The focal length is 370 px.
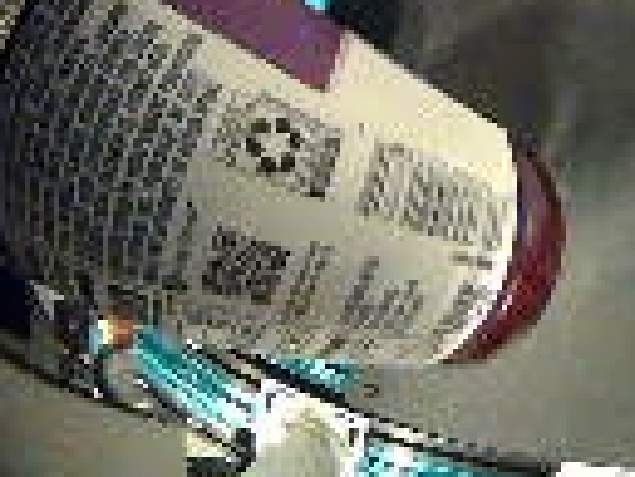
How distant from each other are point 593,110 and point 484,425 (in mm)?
291

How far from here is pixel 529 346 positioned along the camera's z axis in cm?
27.7

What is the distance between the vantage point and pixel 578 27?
223mm

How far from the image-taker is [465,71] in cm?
27.3

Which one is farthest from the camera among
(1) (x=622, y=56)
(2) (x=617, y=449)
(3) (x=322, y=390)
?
(3) (x=322, y=390)

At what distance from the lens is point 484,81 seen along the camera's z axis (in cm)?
26.6

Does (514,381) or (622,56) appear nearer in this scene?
(622,56)

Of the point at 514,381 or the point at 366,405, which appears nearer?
the point at 514,381

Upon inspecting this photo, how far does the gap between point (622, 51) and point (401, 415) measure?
37.8cm

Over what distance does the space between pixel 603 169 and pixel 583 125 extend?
0.134 feet

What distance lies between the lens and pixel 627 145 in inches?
8.51

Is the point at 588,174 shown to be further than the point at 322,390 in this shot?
No

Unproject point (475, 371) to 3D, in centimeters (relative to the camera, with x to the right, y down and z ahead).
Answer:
(11.6, 11.5, 30.0)

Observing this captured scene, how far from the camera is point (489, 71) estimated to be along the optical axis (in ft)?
0.864

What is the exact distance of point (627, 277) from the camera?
0.230 metres

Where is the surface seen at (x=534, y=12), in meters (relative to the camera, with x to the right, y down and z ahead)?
(0.158, -0.189, 0.240)

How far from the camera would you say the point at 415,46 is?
0.291 metres

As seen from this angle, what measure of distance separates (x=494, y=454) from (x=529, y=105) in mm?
406

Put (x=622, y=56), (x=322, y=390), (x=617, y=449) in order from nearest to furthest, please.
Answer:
1. (x=622, y=56)
2. (x=617, y=449)
3. (x=322, y=390)

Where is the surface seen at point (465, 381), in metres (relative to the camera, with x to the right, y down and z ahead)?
(0.109, 0.124, 0.306)

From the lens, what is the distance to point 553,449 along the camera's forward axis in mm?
282

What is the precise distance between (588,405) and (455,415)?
0.378 feet

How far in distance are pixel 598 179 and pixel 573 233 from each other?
1.95 inches
